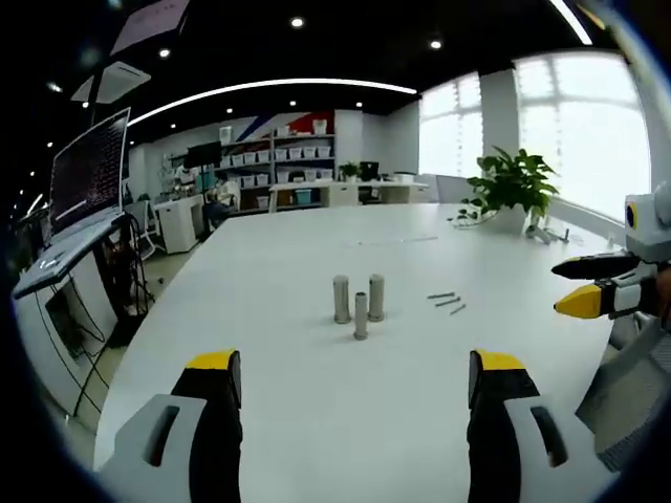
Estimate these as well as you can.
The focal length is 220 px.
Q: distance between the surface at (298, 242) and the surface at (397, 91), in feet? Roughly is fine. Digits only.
18
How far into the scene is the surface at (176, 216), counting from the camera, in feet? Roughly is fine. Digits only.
8
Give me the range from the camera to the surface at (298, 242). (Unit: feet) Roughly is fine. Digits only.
2
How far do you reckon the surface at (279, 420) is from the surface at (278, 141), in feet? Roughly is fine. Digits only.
18
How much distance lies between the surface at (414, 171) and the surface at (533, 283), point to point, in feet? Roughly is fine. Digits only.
15
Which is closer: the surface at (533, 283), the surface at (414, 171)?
surface at (533, 283)
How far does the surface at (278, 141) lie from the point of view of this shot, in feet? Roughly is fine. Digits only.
15
